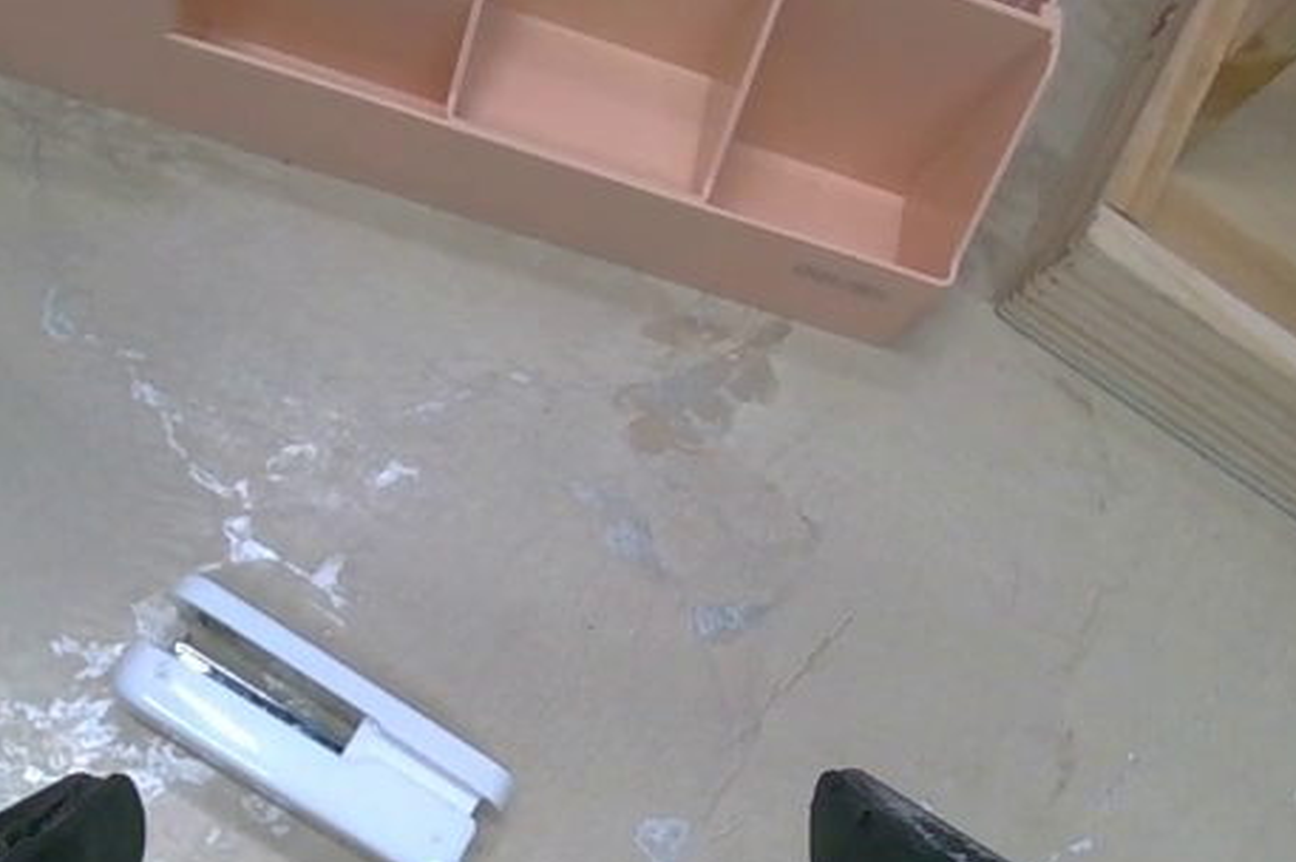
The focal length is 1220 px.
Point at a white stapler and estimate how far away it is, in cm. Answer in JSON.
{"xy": [262, 704], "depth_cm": 31.4}
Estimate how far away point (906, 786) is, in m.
0.374
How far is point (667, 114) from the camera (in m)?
0.387
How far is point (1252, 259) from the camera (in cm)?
45.5
